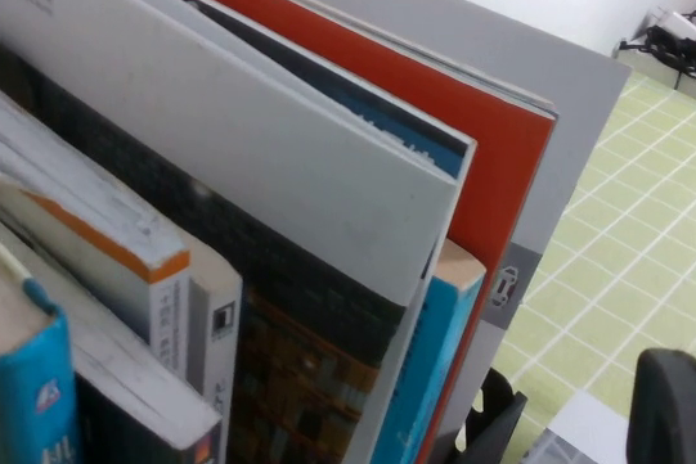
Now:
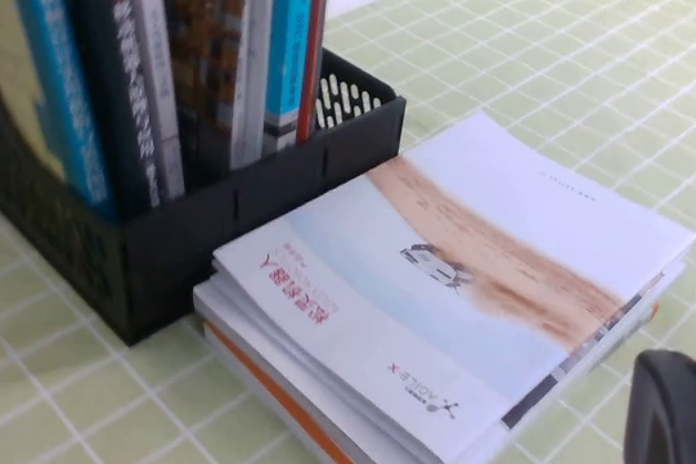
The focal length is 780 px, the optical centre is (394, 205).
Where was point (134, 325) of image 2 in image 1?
out of view
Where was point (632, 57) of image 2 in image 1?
out of view
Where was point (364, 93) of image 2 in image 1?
hidden
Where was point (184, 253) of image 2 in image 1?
out of view
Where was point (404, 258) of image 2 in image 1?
out of view
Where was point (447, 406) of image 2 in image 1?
out of view
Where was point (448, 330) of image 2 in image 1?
out of view
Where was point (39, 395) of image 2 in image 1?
out of view
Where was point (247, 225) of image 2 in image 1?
out of view
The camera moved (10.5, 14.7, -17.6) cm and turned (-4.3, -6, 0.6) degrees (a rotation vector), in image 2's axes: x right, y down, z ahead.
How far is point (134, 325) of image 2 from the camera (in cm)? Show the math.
In image 1: out of view, so can't triangulate
Depth ≈ 49.1 cm
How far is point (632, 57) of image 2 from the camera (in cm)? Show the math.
In image 1: out of view, so can't triangulate
Depth ≈ 85.3 cm
